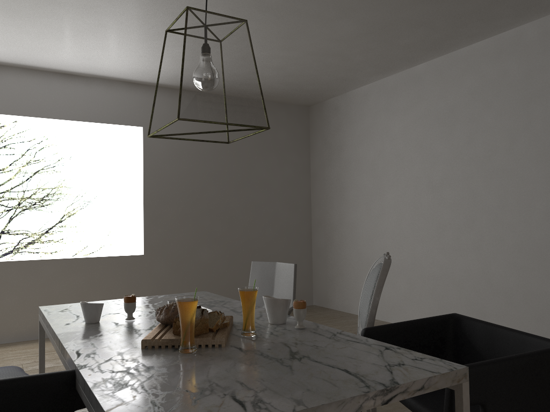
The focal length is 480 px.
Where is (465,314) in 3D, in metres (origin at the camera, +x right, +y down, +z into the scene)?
(1.54, 0.88, 3.85)

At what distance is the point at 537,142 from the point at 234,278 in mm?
3155

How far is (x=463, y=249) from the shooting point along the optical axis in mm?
3870

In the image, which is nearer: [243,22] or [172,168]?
[243,22]

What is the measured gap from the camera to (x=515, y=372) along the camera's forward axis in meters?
1.35

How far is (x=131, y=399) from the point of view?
3.44 ft

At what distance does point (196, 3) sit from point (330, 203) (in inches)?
114

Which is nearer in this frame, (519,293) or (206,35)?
(206,35)

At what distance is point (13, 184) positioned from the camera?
446cm

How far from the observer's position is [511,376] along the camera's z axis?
1340 mm

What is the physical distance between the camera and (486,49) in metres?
3.69

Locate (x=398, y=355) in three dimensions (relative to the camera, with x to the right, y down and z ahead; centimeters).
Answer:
(35, 43, 136)

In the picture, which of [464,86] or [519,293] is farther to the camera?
[464,86]

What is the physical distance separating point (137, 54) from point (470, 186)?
2.91 m

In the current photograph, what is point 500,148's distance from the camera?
3.59m

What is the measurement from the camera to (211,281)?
5.00 metres

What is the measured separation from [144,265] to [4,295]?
47.2 inches

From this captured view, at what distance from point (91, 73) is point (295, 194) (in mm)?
2521

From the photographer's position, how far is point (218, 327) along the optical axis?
1.60 m

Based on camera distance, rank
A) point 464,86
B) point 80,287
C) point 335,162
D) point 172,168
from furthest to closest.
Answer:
point 335,162 > point 172,168 > point 80,287 > point 464,86

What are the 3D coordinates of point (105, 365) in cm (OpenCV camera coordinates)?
(-47, 44, 132)

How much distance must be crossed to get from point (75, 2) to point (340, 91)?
288 centimetres

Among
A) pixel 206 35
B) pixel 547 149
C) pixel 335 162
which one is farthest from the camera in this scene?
pixel 335 162
